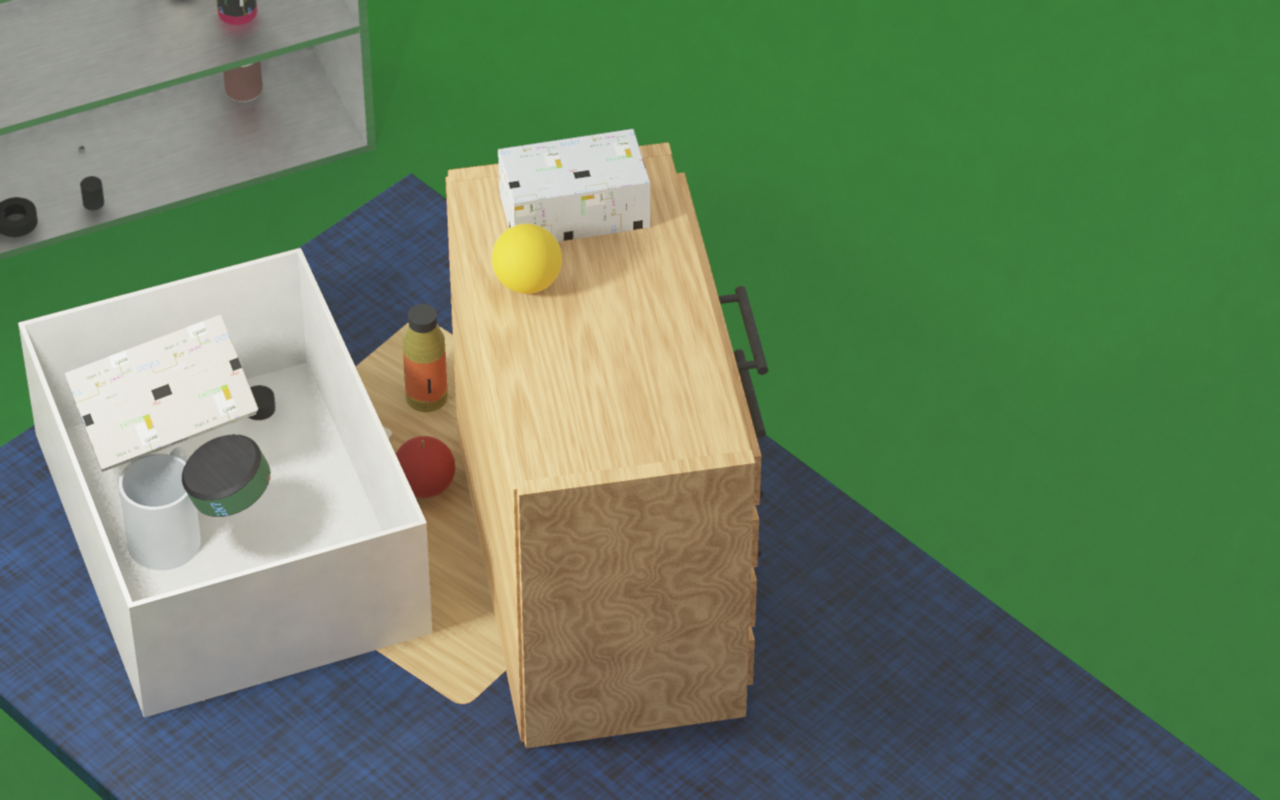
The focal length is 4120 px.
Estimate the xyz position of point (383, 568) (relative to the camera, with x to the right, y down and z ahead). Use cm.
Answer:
(-25.1, 16.5, 402.9)

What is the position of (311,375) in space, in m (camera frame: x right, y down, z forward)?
(-0.348, -0.026, 4.362)

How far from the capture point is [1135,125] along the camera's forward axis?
578.6 centimetres

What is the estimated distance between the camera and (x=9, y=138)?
5.744 meters

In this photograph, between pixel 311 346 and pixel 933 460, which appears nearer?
pixel 311 346

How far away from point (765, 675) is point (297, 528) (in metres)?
0.511

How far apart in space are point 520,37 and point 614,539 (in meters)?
2.185

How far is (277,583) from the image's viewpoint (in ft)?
13.079

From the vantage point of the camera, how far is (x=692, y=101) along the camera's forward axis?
19.083ft

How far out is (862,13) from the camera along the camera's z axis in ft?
19.493

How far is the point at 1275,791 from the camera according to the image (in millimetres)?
5000

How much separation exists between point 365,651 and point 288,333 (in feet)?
1.318

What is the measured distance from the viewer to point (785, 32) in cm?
591.4

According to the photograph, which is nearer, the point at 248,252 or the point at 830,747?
the point at 830,747

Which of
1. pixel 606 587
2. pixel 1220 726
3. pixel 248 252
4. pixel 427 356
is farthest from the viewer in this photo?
pixel 248 252

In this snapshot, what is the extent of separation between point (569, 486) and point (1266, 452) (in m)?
1.836

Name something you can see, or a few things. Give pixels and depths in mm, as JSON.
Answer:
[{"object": "box", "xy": [577, 185], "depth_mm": 3935}]

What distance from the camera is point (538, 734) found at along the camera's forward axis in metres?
4.020
